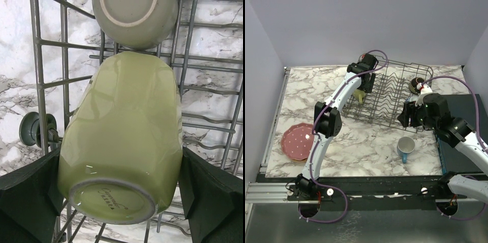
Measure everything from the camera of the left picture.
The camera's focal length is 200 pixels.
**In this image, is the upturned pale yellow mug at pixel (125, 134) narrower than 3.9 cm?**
no

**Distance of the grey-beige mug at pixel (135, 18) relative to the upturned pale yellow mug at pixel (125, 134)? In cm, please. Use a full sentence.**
The distance of the upturned pale yellow mug at pixel (125, 134) from the grey-beige mug at pixel (135, 18) is about 8.5 cm.

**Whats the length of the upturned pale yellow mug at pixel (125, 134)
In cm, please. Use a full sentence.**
In the real world, the longest dimension of the upturned pale yellow mug at pixel (125, 134) is about 11.0 cm.

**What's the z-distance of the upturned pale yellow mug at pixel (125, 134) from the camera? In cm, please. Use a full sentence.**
From where the picture was taken, the upturned pale yellow mug at pixel (125, 134) is about 10.0 cm away.

